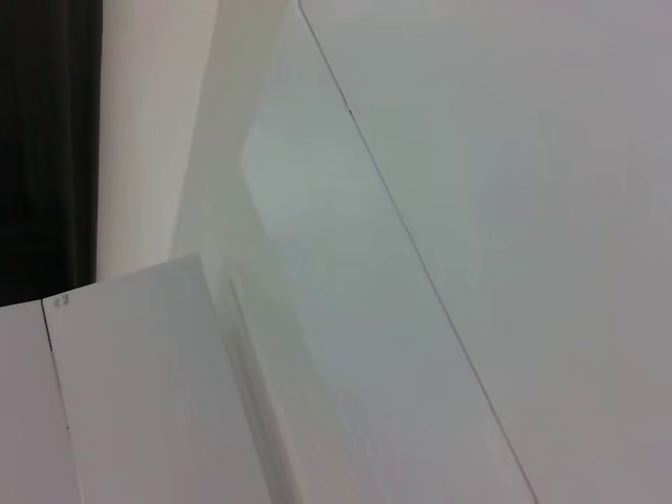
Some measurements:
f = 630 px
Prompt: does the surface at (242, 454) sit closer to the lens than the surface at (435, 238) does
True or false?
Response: false

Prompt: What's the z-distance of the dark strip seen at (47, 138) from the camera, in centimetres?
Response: About 343.1 centimeters.

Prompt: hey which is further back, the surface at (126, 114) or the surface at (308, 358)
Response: The surface at (126, 114) is more distant.

